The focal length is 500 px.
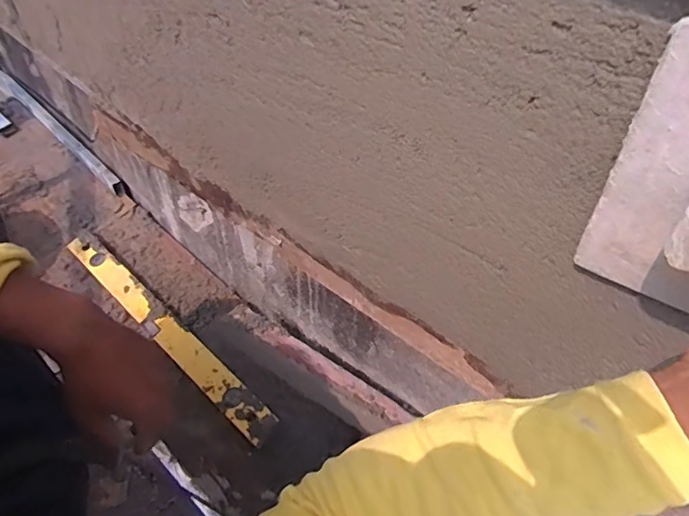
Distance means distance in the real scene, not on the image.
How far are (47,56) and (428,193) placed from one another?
2.708ft

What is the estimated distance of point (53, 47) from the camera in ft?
2.803

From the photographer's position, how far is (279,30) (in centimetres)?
42.6

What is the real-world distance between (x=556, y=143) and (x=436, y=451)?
0.207 meters

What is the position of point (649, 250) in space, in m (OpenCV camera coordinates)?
(0.189, -0.005, 0.310)

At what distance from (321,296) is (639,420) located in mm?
539

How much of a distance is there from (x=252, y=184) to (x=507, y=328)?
33.9cm

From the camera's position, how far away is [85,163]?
45.46 inches

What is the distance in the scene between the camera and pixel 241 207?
672 mm

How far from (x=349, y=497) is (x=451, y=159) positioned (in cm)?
25.0

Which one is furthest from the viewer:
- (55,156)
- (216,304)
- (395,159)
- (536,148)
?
(55,156)

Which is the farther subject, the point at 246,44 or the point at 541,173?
the point at 246,44

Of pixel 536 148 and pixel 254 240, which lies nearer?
pixel 536 148

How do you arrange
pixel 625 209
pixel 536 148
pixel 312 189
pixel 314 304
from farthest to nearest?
pixel 314 304, pixel 312 189, pixel 536 148, pixel 625 209

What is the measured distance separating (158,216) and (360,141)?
0.752 meters

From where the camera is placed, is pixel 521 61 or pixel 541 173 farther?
pixel 541 173

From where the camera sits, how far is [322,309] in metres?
0.752

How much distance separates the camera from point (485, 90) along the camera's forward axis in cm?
33.5

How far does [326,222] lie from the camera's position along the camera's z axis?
551 mm

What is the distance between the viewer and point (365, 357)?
0.749m

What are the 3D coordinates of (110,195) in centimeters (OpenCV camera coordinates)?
(-51.7, -13.9, 110.6)

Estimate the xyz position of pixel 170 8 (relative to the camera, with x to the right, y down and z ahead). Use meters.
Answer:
(-0.178, -0.256, 0.513)

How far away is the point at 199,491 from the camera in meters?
0.729
